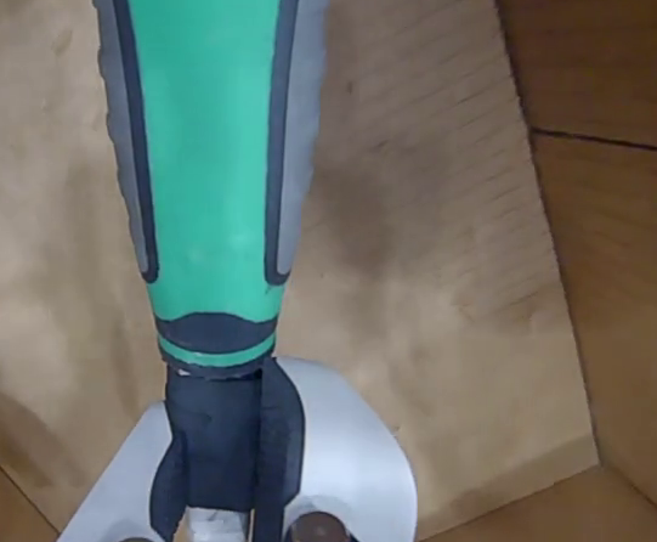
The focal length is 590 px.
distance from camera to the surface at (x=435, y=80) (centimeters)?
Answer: Roughly 20.6cm from the viewpoint.
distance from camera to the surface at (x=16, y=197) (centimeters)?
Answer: Roughly 18.5cm from the viewpoint.
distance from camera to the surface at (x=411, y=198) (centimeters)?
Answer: Roughly 21.6cm from the viewpoint.
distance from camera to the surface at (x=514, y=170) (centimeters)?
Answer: Roughly 22.0cm from the viewpoint.
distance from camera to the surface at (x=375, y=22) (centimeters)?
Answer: Roughly 19.7cm from the viewpoint.
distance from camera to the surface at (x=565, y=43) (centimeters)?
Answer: Roughly 17.6cm from the viewpoint.
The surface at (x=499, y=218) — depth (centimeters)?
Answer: About 22.5cm from the camera.
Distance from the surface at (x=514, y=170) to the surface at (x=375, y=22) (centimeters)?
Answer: Just about 6.8cm.
